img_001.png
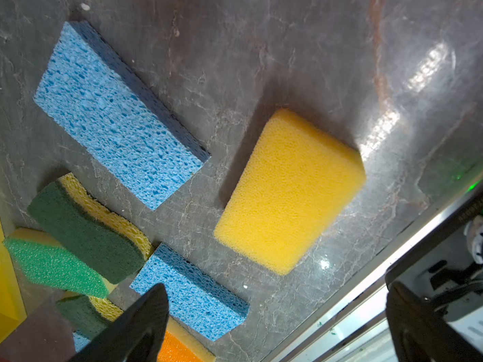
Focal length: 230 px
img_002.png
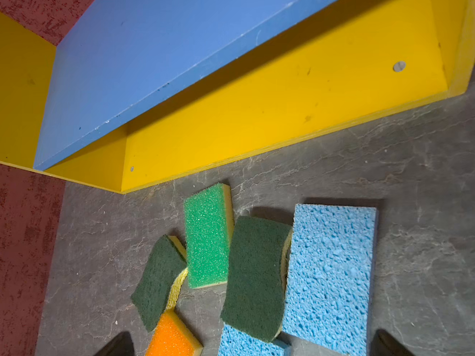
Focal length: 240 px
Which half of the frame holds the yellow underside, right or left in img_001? left
